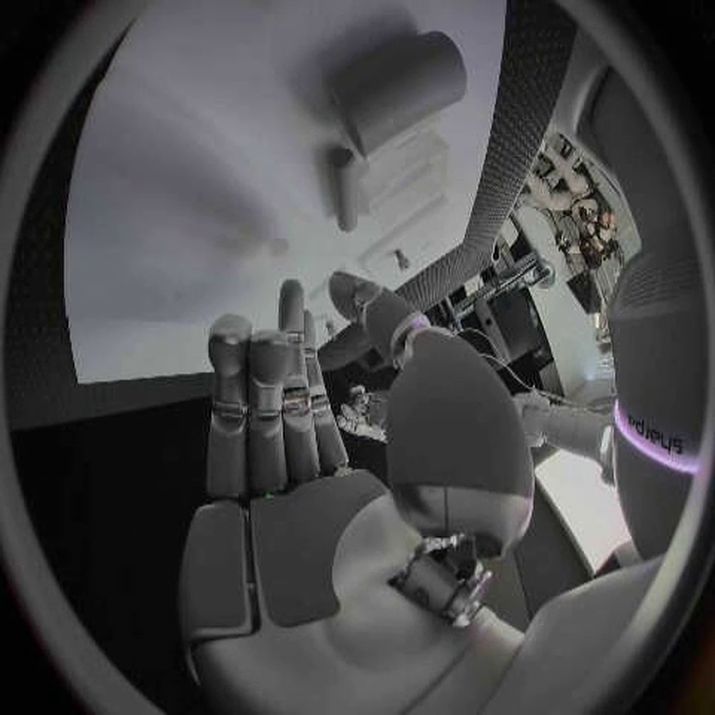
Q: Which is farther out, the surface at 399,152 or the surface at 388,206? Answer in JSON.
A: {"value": "surface at 388,206"}
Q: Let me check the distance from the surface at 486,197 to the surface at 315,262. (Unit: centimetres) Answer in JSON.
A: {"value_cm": 25.1}
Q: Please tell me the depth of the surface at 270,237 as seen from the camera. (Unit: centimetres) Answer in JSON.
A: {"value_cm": 12.7}
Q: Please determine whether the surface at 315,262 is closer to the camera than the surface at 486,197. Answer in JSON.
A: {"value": true}
